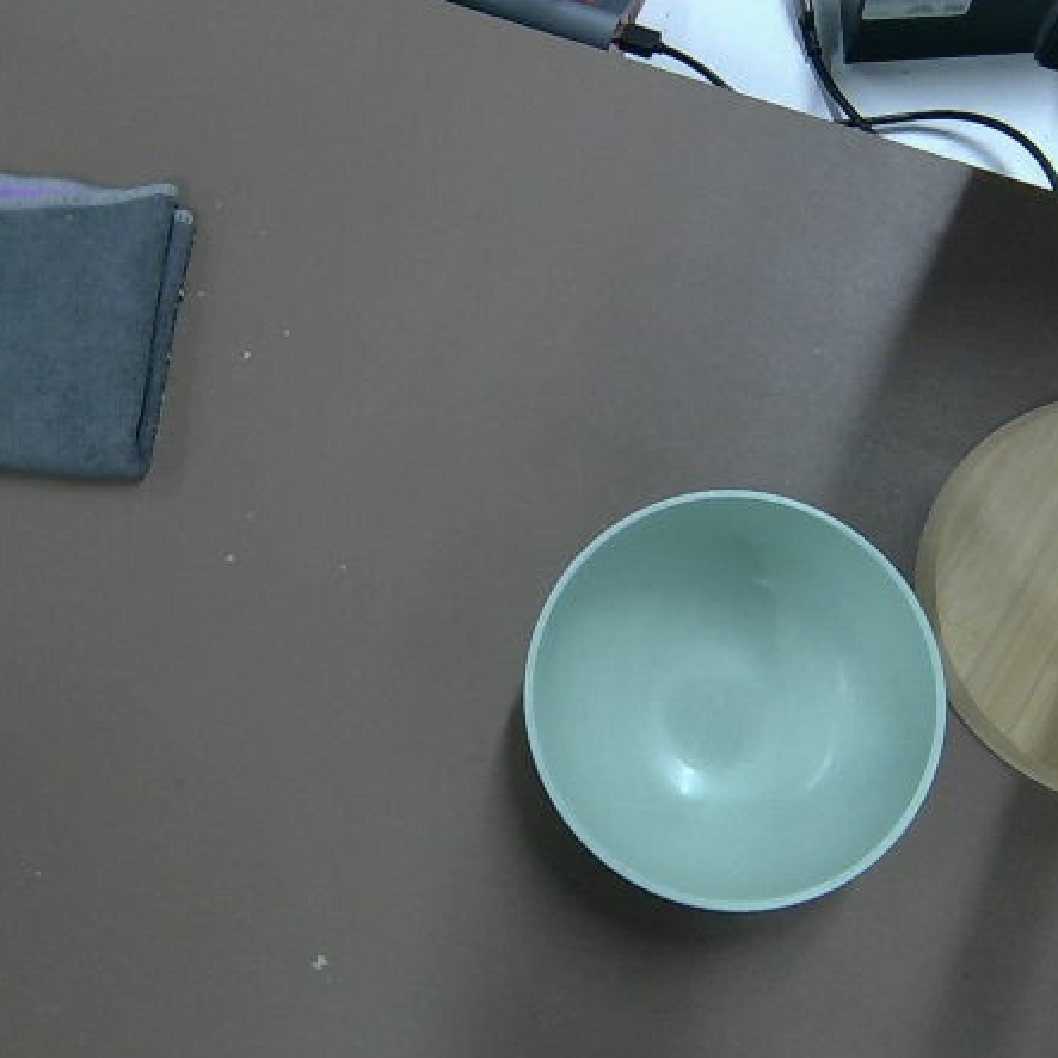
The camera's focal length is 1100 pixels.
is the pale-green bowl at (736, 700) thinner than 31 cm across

yes

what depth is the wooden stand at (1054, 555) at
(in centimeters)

The wooden stand at (1054, 555) sits about 39.9 cm away.

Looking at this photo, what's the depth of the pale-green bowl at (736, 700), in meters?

It's roughly 0.403 m from the lens.

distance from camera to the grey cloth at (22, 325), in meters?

That's 0.456 m.

